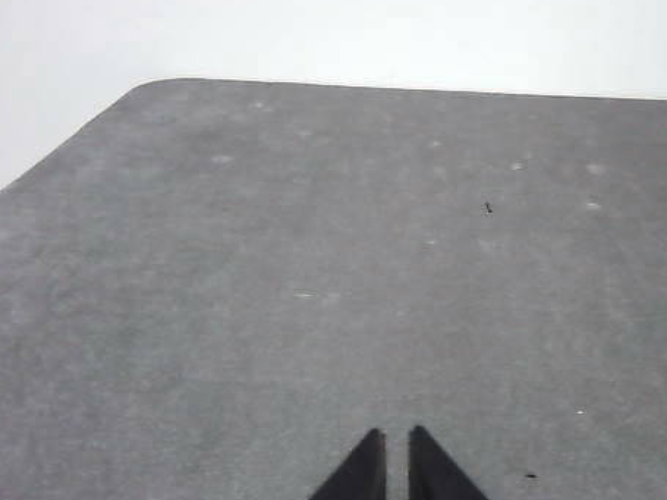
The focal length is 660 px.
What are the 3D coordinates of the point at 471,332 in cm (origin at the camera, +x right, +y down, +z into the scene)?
(7.2, 4.3, 34.1)

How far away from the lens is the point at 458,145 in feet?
1.872

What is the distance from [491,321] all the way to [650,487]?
0.396 feet

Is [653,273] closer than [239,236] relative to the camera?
Yes

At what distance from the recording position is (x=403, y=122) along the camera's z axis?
2.045 ft

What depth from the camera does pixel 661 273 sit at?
387 mm

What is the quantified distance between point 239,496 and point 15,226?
27.6 cm

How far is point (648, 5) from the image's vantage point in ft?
2.094

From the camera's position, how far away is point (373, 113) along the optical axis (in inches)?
25.36

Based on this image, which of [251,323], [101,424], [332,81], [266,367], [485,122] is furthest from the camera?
[332,81]

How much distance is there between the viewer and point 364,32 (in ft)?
2.239

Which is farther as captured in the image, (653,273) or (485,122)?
(485,122)

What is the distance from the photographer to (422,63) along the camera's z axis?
0.691 metres

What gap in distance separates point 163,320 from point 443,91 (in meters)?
0.452

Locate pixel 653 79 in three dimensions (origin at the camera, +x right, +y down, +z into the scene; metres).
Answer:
(0.330, -0.176, 0.673)

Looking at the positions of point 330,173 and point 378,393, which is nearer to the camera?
point 378,393

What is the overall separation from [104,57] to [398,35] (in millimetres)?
300

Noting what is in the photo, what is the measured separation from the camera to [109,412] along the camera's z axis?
0.974 ft

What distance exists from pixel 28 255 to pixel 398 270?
0.716ft

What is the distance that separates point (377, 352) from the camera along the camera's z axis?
1.077 ft

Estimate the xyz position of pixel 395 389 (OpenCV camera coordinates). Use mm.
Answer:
(28, 65, 304)

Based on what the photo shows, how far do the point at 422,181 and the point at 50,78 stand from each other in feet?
1.461

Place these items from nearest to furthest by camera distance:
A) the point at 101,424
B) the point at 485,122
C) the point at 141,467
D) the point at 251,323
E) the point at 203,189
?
the point at 141,467
the point at 101,424
the point at 251,323
the point at 203,189
the point at 485,122
